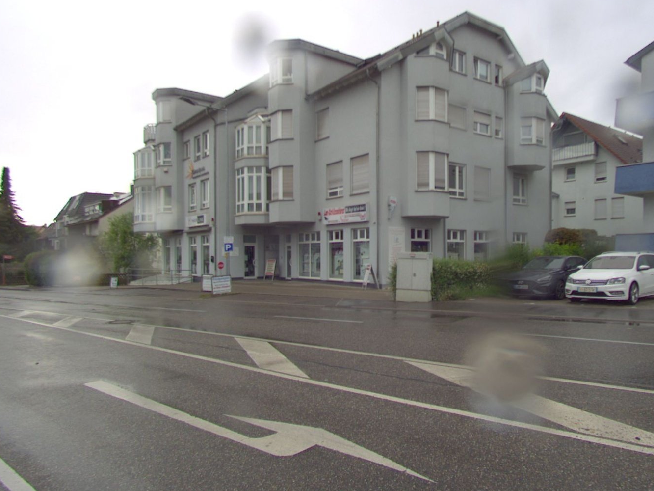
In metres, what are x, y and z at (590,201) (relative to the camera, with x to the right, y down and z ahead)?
(20.30, -3.33, 36.63)

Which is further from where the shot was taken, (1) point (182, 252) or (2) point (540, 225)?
(1) point (182, 252)

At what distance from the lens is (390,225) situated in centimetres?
2133

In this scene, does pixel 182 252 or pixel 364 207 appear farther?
pixel 182 252

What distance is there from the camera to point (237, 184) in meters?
27.8

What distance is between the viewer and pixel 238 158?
1098 inches

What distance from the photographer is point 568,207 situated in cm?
3811

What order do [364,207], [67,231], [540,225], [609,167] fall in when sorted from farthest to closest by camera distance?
[67,231], [609,167], [540,225], [364,207]

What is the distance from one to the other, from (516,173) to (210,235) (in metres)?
17.8

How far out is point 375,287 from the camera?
21237 millimetres

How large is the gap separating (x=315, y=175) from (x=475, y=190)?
327 inches

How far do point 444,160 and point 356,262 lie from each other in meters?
6.11

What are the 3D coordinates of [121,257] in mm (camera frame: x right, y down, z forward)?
(-16269, 963, 39989)

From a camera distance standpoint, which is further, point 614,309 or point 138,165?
point 138,165

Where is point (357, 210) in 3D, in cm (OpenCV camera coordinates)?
(143, -152, 2224)

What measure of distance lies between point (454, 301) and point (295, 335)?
7.39 m

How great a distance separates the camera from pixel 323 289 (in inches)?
912

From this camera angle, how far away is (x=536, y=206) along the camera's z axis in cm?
2785

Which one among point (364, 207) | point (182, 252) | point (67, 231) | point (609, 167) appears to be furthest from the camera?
point (67, 231)

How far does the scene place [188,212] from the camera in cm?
3203

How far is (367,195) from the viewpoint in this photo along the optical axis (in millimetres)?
21961

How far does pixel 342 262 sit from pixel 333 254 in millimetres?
1143

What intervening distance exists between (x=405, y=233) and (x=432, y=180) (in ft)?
8.38
